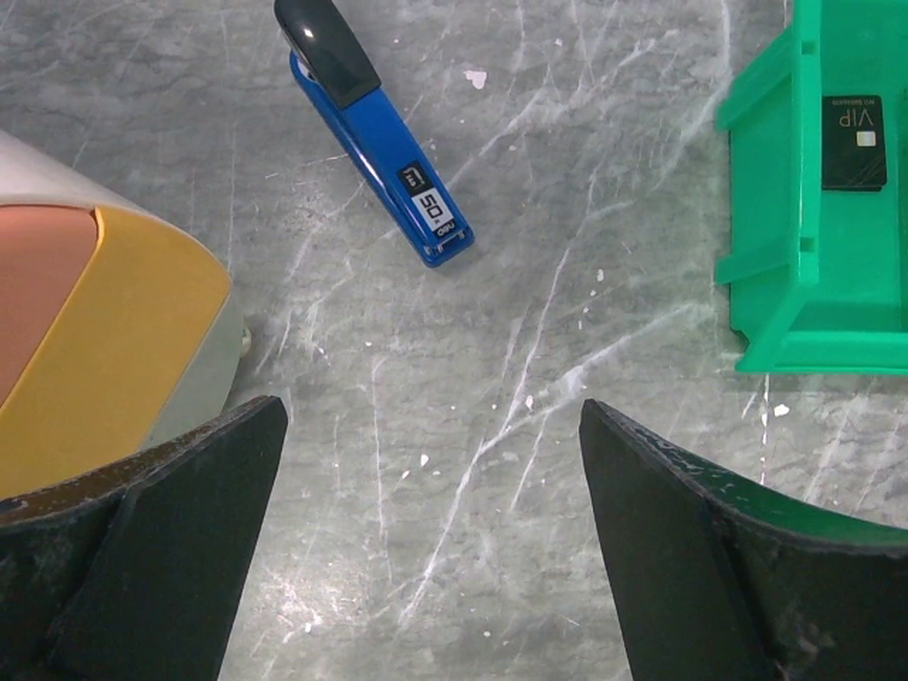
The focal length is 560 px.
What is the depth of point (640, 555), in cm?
11.0
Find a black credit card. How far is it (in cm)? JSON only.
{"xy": [853, 119], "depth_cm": 32.1}
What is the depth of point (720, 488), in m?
0.090
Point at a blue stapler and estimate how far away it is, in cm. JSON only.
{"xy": [332, 70], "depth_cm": 26.7}
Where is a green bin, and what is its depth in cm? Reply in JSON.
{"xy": [815, 114], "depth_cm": 24.4}
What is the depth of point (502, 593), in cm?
30.8
